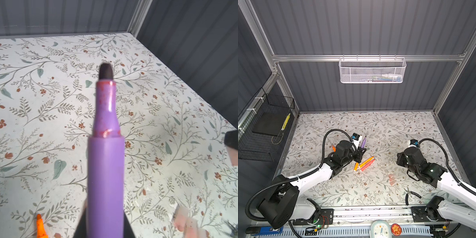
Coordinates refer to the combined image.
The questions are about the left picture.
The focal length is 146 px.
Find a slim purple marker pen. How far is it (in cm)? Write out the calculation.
Position in the image: (106, 168)
Edge pixels: (87, 161), (124, 161)
Size in the image = 124 - 87 = 37 px
Real size ≈ 1.4 cm
Distance from the camera = focal length * real size / size in the image = 146 * 1.4 / 37 = 5.5 cm
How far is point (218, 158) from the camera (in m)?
0.39
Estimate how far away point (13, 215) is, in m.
0.19
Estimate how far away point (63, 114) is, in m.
0.31
